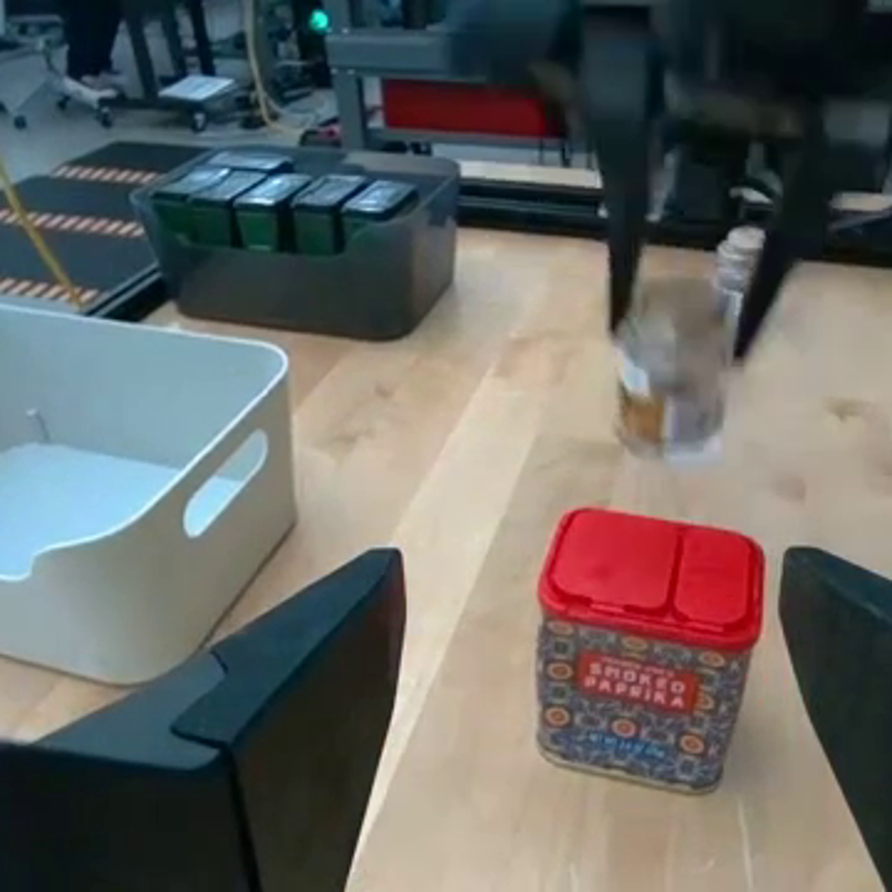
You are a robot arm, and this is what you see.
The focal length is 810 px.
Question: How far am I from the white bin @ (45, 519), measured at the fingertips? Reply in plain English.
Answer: 35.8 centimeters, roughly.

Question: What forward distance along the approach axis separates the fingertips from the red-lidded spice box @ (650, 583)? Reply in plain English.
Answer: 11.4 centimeters in the pointing direction.

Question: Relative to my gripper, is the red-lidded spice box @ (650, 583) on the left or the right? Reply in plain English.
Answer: From what I can see, right.

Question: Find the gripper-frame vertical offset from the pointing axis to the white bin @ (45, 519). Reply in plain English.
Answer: In the end effector's frame, the vertical correction needed to align with the white bin @ (45, 519) is 10.4 centimeters down.

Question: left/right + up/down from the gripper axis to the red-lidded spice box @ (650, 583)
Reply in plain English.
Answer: Go 3.0 centimeters to the right and 6.2 centimeters down.

